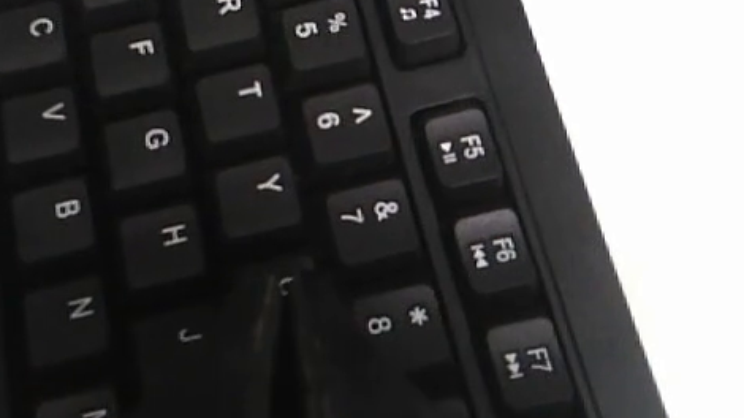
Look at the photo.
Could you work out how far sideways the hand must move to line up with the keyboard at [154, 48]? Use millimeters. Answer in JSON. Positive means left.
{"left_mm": 25}
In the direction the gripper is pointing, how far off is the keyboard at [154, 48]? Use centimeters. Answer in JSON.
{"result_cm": 5.1}
